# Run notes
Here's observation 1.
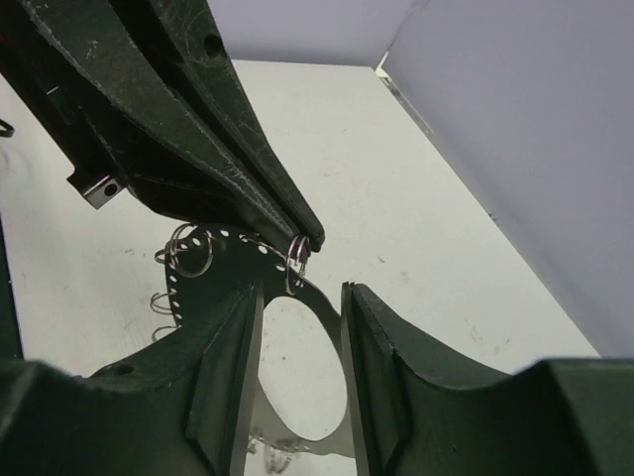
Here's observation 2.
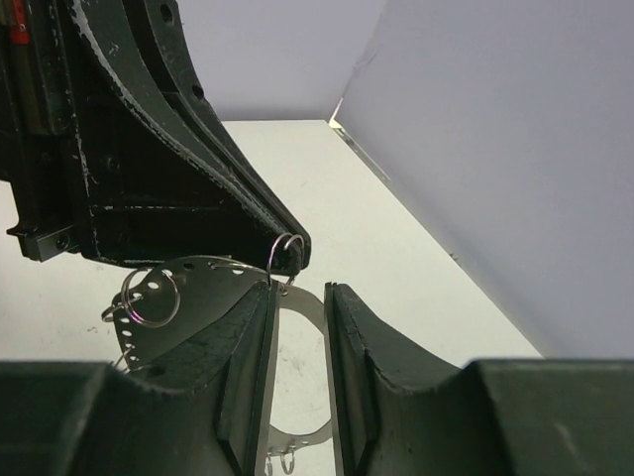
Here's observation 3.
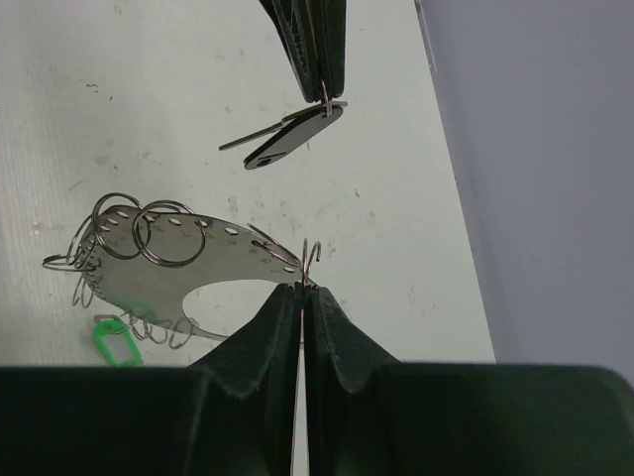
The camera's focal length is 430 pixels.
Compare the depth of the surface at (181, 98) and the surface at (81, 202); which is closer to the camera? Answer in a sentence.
Between the surface at (181, 98) and the surface at (81, 202), the one closer to the camera is the surface at (81, 202).
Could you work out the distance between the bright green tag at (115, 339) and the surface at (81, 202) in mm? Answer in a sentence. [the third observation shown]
The distance from the bright green tag at (115, 339) to the surface at (81, 202) is 103 mm.
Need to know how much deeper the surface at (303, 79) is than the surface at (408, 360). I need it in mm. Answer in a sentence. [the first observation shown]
Behind the surface at (408, 360), at a greater camera distance, sits the surface at (303, 79), by 730 mm.
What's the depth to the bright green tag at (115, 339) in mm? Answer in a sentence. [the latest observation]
The distance from the camera to the bright green tag at (115, 339) is 309 mm.
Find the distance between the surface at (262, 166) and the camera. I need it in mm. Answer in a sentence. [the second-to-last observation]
The camera sees the surface at (262, 166) at a depth of 755 mm.
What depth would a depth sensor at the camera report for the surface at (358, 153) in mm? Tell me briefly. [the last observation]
The depth at the surface at (358, 153) is 571 mm.
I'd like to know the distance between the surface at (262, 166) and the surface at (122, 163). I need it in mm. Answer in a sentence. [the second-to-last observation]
Between the surface at (262, 166) and the surface at (122, 163), the distance is 603 mm.
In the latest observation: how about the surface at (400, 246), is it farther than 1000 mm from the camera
no
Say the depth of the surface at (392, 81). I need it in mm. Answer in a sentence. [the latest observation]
The distance from the camera to the surface at (392, 81) is 672 mm.
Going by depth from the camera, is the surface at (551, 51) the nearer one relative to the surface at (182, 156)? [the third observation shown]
no
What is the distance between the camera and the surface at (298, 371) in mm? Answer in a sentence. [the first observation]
The distance from the camera to the surface at (298, 371) is 447 mm.
